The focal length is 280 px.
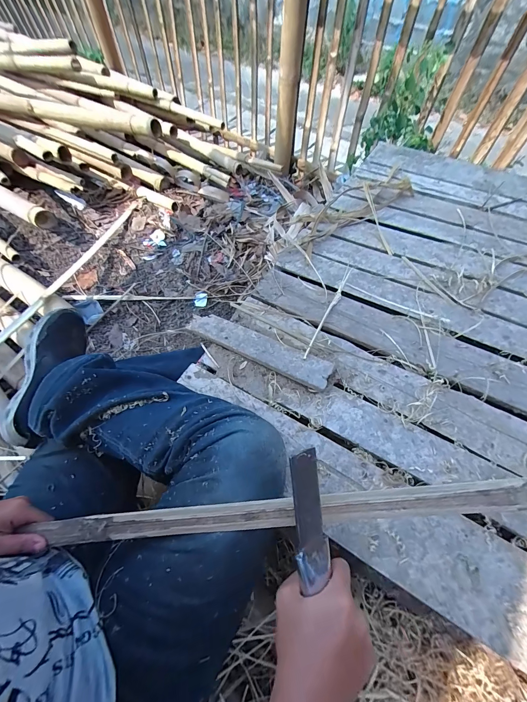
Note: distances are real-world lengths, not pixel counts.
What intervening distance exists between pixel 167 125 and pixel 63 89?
69.8cm

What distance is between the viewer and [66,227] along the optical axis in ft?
3.938

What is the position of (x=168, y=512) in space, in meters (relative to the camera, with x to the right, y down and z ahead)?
(-0.109, 0.185, 0.324)

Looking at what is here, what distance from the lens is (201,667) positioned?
30.9 centimetres

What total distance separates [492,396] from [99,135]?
186.1 centimetres

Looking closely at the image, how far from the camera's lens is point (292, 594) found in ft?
0.906

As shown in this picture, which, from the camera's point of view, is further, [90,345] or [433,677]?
[90,345]

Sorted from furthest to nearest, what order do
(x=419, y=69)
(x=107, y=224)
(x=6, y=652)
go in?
(x=107, y=224) > (x=419, y=69) > (x=6, y=652)

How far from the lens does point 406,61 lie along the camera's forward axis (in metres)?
0.947

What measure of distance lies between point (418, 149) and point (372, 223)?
0.435 meters

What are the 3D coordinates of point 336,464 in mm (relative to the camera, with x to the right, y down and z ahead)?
(111, 174, 431)

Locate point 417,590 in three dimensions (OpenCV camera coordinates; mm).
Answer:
(191, 298, 351)

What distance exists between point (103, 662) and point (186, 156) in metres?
1.636

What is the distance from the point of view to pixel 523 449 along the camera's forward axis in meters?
0.430

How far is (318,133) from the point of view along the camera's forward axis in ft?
4.375

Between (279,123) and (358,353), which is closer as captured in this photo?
(358,353)

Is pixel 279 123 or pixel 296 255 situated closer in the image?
pixel 296 255

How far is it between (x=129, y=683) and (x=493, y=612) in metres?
0.415

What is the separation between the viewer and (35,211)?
3.315 feet

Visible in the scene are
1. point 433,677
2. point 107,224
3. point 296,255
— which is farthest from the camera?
point 107,224

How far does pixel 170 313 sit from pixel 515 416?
38.17 inches

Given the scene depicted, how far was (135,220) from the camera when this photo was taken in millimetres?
1212

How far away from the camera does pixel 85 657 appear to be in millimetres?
278
